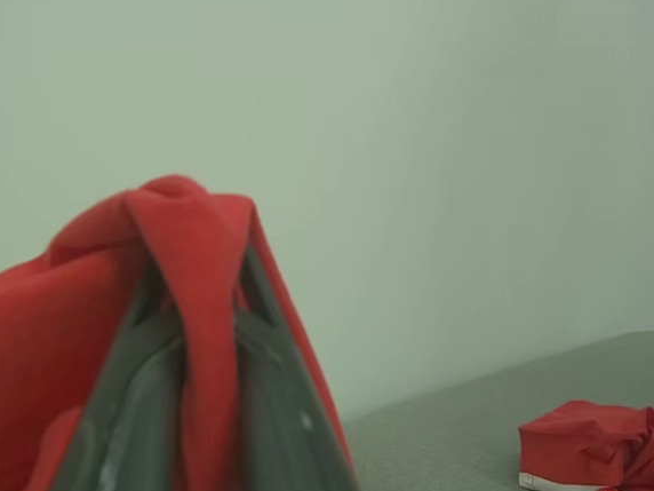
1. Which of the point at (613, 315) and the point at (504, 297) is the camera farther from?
the point at (613, 315)
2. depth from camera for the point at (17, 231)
about 51cm
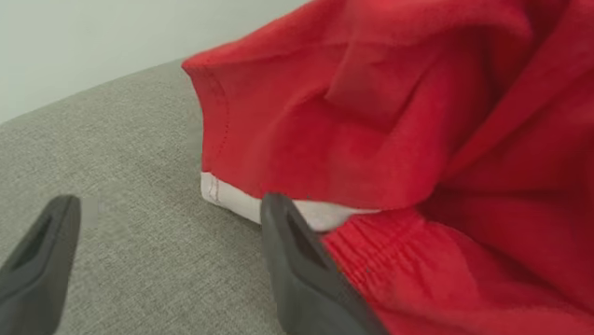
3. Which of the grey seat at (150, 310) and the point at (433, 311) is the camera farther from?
the grey seat at (150, 310)
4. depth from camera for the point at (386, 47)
about 12cm
